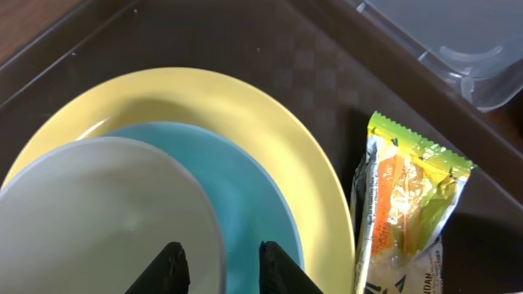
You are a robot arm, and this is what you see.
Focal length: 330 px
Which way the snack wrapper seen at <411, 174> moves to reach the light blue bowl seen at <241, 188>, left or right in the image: left.
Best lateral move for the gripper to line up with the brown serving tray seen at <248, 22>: right.
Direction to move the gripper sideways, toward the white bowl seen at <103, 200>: left.
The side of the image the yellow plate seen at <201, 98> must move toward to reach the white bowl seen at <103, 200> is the left.
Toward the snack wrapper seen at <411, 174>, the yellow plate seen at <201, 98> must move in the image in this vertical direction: down.
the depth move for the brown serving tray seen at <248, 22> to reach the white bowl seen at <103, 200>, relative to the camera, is closer
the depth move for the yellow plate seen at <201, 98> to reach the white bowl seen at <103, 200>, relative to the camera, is closer
